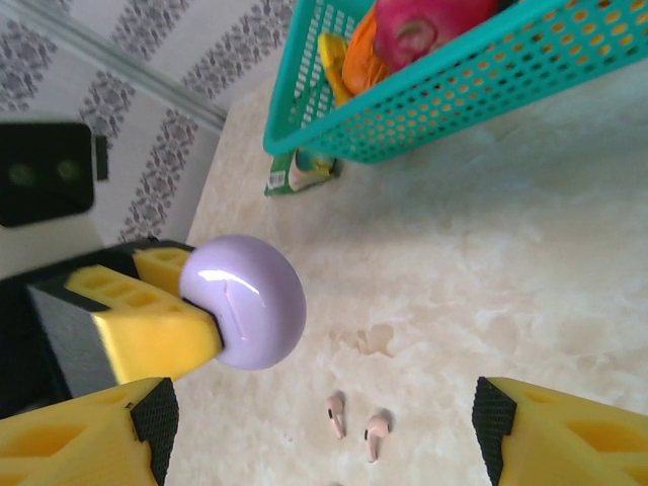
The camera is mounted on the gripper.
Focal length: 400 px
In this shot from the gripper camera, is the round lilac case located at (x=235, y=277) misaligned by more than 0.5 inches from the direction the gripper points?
yep
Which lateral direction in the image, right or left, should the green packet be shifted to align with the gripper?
right
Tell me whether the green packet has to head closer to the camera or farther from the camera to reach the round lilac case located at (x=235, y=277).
closer
